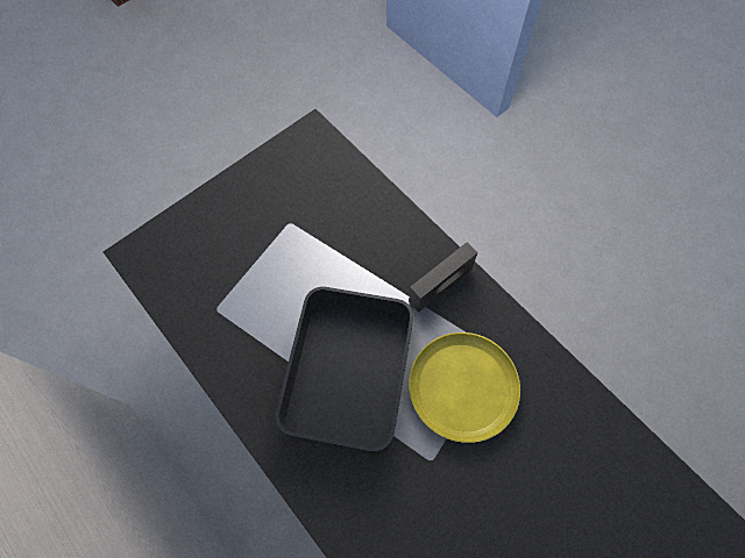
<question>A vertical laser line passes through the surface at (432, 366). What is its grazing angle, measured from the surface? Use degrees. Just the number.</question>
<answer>89</answer>
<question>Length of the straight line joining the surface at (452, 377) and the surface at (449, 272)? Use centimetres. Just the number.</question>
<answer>19</answer>
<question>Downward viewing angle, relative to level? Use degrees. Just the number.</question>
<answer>67</answer>
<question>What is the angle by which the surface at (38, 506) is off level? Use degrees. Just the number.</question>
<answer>90</answer>
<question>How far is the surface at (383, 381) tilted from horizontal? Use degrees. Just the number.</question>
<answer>0</answer>
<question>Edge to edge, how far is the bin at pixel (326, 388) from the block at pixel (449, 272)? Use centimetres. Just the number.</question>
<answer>2</answer>
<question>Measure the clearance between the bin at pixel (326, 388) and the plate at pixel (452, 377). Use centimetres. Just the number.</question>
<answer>1</answer>
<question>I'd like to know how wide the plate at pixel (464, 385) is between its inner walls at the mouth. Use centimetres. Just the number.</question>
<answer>19</answer>
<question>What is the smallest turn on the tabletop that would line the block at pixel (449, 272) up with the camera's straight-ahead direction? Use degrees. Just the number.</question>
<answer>54</answer>
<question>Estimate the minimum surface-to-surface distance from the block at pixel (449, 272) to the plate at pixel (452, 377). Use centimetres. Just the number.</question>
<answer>6</answer>
